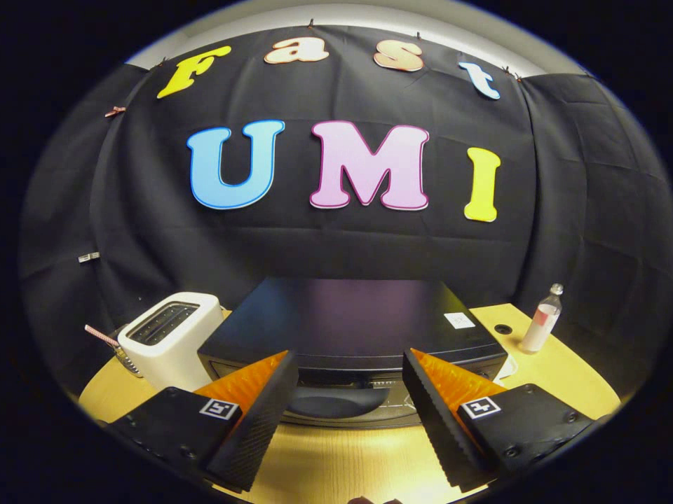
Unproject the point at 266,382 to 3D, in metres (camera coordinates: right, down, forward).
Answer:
(-0.037, 0.075, 0.095)

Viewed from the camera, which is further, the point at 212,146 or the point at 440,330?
the point at 212,146

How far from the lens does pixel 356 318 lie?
0.262m

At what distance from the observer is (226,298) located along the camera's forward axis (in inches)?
26.71

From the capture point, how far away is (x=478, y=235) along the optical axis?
708 millimetres

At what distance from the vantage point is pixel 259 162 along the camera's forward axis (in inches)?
23.39

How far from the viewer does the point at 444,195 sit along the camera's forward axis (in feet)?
2.176

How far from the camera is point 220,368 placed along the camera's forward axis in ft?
0.591

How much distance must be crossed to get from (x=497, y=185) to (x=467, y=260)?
355 mm

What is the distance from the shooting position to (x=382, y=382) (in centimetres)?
17.3

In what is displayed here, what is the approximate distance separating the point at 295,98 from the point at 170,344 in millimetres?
758

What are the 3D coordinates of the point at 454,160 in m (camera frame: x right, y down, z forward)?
(0.387, -0.357, 0.638)

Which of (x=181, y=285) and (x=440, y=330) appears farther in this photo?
(x=181, y=285)

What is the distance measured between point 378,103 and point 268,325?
74.8cm

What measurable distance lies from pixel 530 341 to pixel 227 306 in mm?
873

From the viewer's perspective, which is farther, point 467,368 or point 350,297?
point 350,297

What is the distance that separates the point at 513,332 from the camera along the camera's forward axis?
1.385 ft
